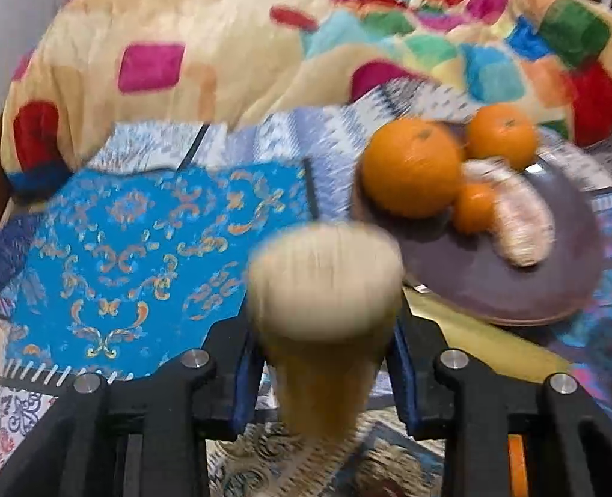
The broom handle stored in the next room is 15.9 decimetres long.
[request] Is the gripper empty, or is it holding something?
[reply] The gripper is holding something between its fingers.
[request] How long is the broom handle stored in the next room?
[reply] The broom handle is 15.9 decimetres long.
[request] What is the range offset of the patterned bedspread @ (144,222) behind the point @ (321,319)? [cm] Round it. Say it as you would aloud.
[reply] fifteen centimetres
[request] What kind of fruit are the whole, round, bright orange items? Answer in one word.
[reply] Oranges
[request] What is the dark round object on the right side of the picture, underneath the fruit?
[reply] It is a plate.
